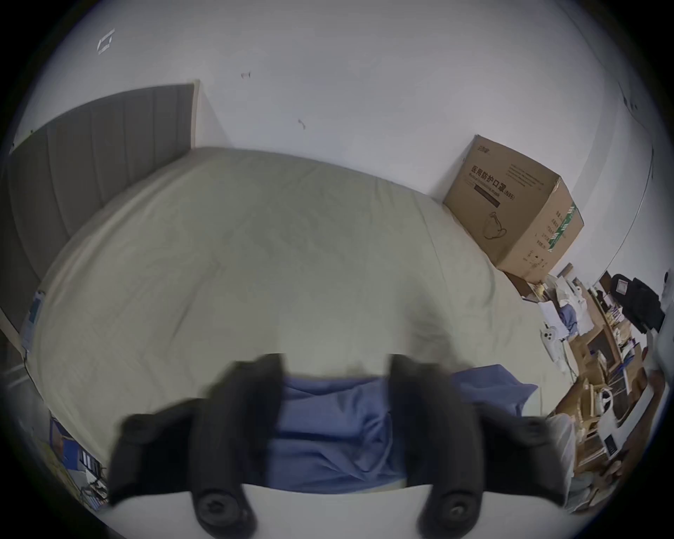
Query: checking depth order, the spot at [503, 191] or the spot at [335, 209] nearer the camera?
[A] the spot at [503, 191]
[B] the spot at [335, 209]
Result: B
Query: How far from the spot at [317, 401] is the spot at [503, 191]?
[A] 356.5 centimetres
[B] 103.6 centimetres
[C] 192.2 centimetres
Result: B
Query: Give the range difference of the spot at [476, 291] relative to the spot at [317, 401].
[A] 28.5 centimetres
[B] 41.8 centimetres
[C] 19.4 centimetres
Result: A
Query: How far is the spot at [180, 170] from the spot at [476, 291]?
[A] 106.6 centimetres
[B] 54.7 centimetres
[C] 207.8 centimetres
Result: A
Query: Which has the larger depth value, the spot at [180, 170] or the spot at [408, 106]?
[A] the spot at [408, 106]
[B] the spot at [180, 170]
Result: A
